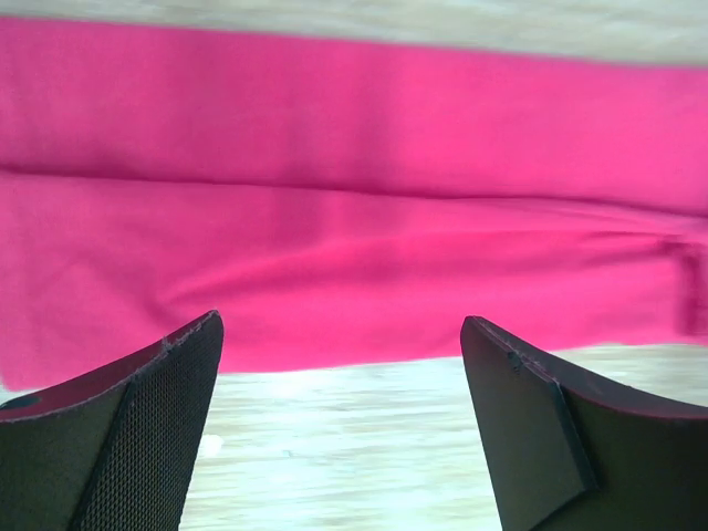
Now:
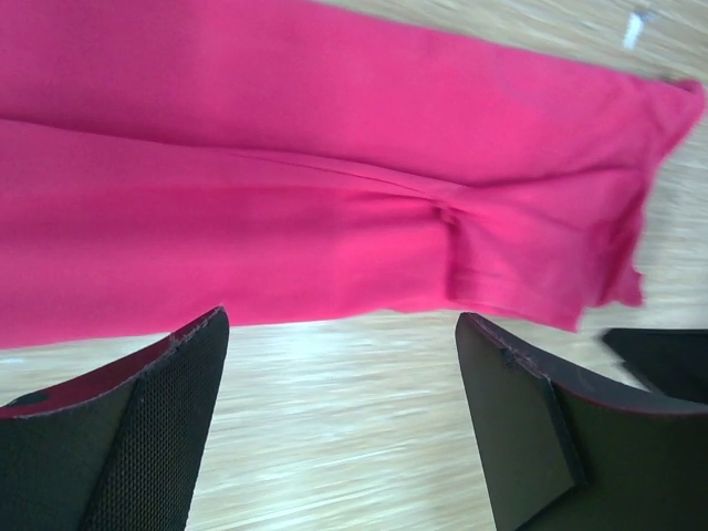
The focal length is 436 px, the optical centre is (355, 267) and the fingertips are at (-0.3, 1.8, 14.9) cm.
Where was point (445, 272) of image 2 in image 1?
[676, 307]
